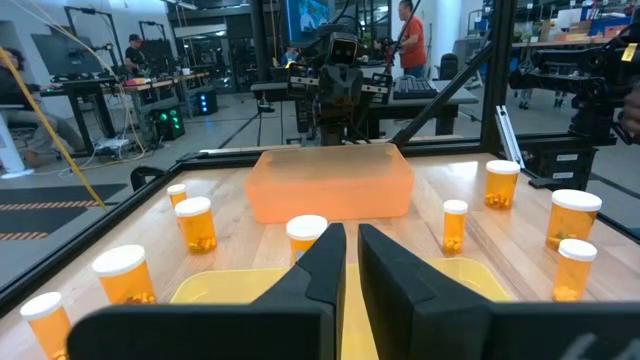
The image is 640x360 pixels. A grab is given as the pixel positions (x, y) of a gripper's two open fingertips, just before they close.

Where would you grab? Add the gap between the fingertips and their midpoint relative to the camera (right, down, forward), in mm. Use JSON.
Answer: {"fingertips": [[438, 232], [469, 224]], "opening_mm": 45, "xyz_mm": [157, 54, 387]}

